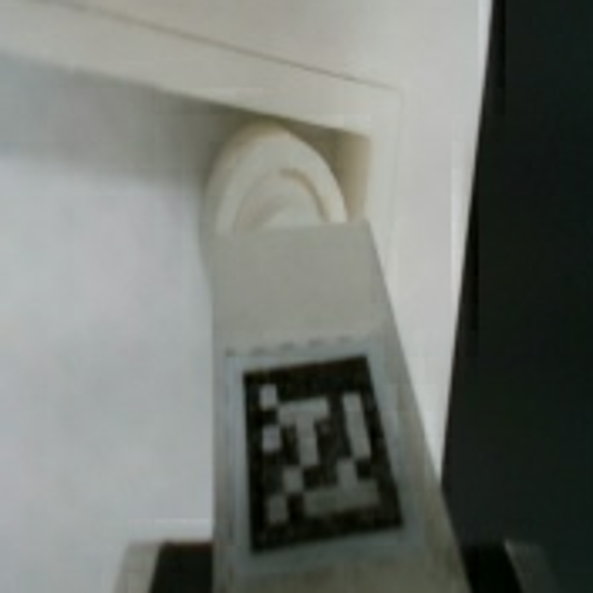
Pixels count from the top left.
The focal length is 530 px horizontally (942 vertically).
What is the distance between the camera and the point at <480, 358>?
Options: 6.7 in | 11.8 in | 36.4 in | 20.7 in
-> 6.7 in
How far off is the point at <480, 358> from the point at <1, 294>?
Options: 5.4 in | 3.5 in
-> 5.4 in
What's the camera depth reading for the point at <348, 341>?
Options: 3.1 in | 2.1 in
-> 3.1 in
